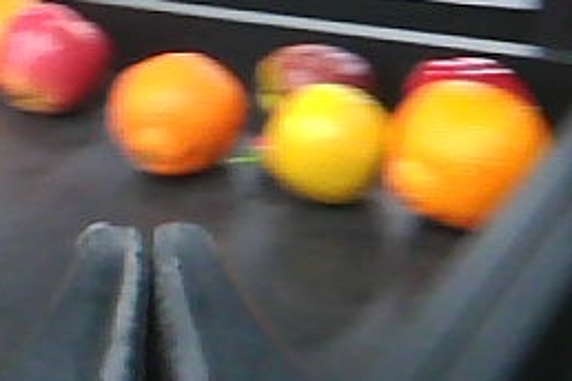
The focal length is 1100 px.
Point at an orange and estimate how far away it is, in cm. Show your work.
Position in the image: (176, 107)
Edges: (107, 112), (247, 112)
Size in pixels = 247 - 107 = 140 px
Actual size ≈ 10.6 cm
Distance = focal length * actual size / size in pixels = 1100 * 10.6 / 140 = 83.3 cm
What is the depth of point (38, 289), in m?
0.692
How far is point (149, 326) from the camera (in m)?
0.100
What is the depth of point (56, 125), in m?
0.950
